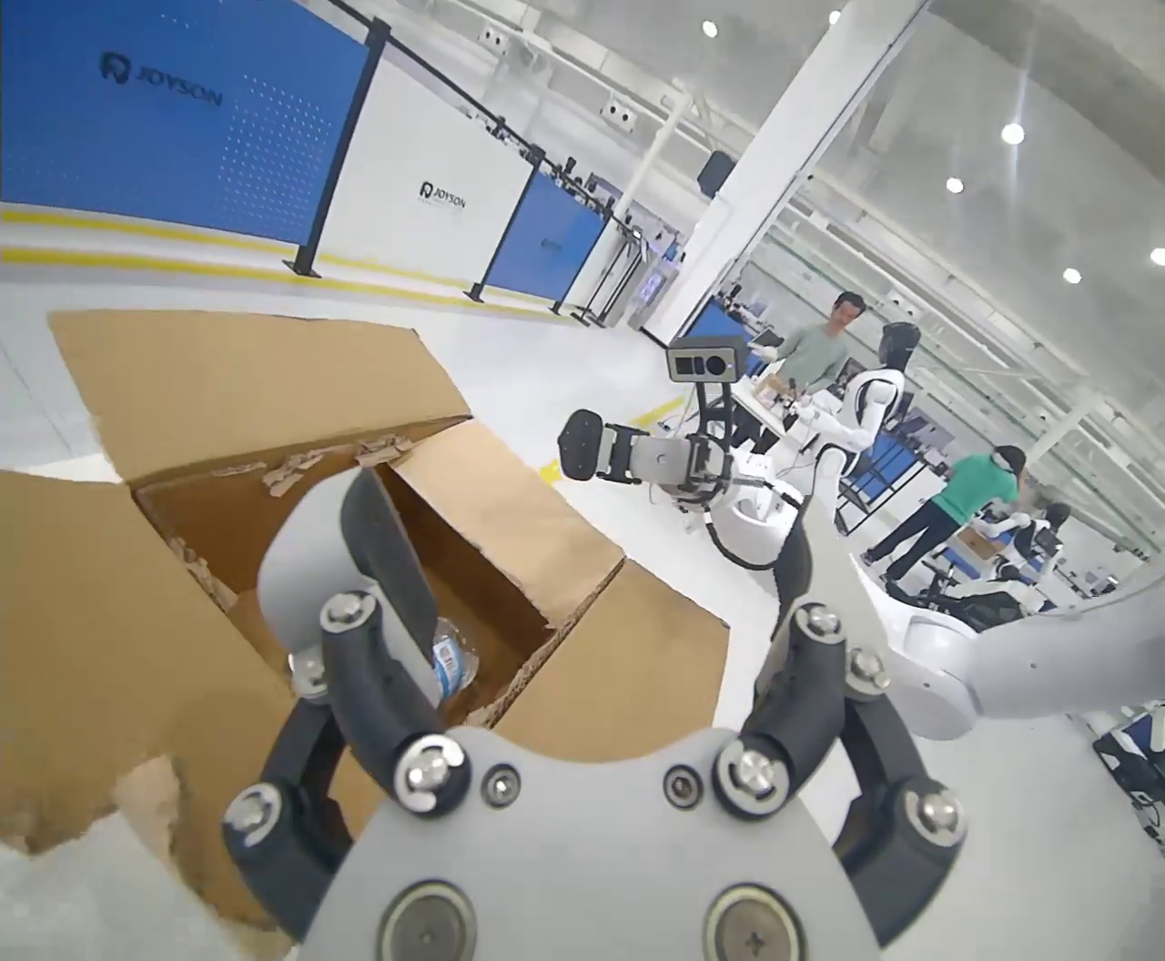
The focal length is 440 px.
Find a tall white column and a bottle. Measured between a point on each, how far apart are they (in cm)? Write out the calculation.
Tall white column: at (871, 31), depth ≈ 346.2 cm
Bottle: at (455, 659), depth ≈ 37.7 cm
Offset in the image plane ≈ 492.5 cm
Depth offset = 346.2 − 37.7 = 308.5 cm
Straight-line distance = √(offset in the image plane² + depth offset²) = √(492.5² + 308.5²) = 581.1 cm
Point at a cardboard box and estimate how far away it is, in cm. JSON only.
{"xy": [131, 659], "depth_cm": 16.3}
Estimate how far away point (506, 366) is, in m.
3.034
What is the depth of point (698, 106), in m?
5.380
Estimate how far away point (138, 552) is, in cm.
19.9
